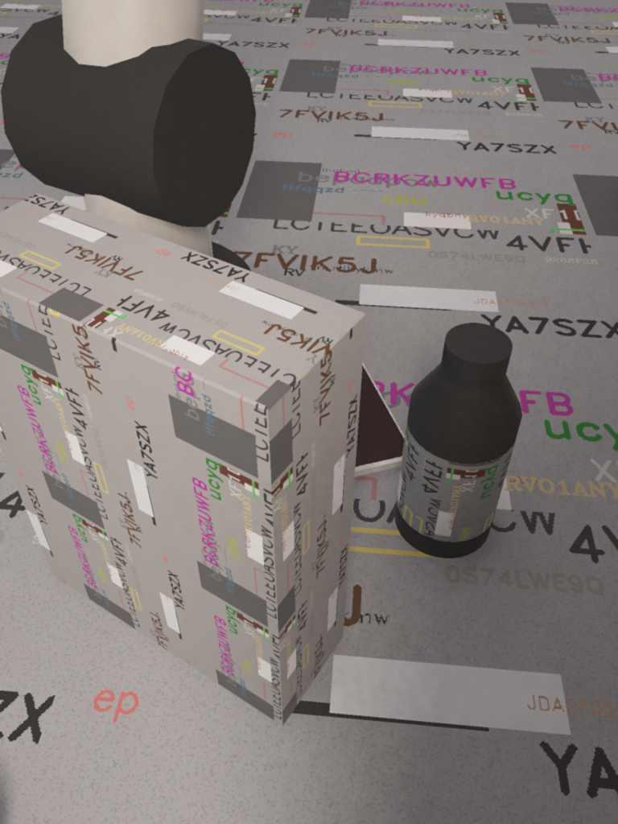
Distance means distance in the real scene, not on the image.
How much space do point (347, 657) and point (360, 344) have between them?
0.184 metres

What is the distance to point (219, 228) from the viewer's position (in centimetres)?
65.2

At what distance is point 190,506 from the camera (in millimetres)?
249

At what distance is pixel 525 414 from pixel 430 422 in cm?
16.2

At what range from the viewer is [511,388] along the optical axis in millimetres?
340

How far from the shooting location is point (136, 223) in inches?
17.80

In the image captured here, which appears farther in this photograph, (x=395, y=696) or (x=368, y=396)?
(x=368, y=396)

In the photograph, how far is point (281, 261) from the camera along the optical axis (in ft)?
2.008

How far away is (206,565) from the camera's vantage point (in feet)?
0.884

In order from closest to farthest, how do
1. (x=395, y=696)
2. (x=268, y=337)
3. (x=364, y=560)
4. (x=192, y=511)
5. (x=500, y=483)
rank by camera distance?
(x=268, y=337) → (x=192, y=511) → (x=395, y=696) → (x=500, y=483) → (x=364, y=560)

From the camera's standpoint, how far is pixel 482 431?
33.0 cm

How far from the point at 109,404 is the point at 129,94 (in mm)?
228

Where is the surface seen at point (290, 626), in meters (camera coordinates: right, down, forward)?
(-0.007, 0.083, 0.279)

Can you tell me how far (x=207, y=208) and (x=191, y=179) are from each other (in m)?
0.028

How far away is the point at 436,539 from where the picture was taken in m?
0.382

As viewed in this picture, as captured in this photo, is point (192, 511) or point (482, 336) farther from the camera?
point (482, 336)

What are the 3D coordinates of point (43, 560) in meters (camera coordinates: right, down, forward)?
(-0.143, 0.080, 0.390)

